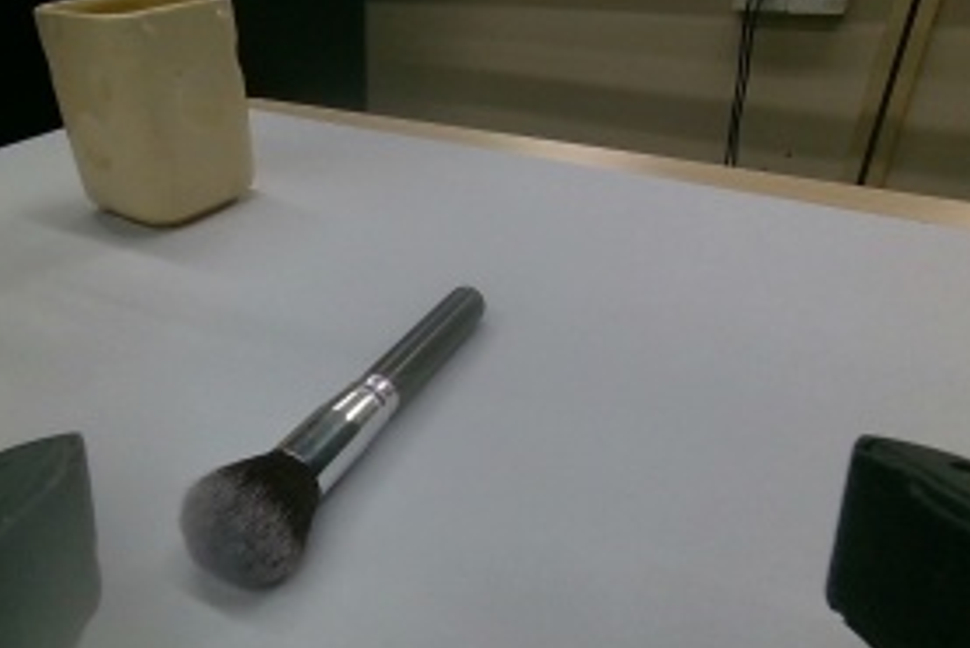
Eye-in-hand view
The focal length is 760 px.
<question>How wide is the silver ferrule, so I know how far to open the claw in centimeters?</question>
<answer>1.8cm</answer>
<question>What is the distance between the cup at column 138, row 43 and the makeup brush at column 250, row 506, measured point to point in centimeters?</question>
<answer>27.4cm</answer>
<question>Can you tell me which is farther away, the makeup brush or the silver ferrule?</question>
<answer>the silver ferrule</answer>
<question>Say the depth of the cup. Answer in centimeters.</question>
<answer>36.4cm</answer>
